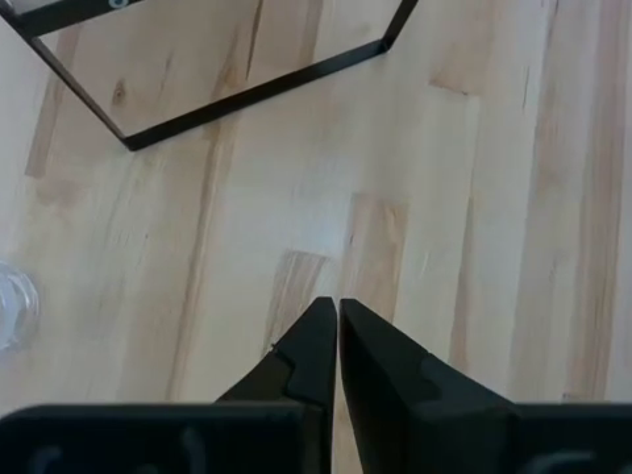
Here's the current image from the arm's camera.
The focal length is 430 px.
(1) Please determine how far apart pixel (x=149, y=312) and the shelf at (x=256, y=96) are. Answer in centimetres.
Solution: Around 17.1 centimetres.
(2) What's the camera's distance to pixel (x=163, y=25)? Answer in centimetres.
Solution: Around 30.8 centimetres.
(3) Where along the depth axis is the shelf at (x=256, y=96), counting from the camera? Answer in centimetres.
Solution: Around 31.1 centimetres.
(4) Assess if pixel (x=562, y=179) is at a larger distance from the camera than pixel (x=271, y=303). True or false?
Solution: True.
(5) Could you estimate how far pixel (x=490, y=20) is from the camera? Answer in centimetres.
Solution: Around 35.5 centimetres.
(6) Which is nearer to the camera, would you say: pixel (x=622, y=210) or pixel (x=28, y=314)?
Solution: Pixel (x=28, y=314).
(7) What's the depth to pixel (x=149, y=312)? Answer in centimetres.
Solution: Around 28.3 centimetres.
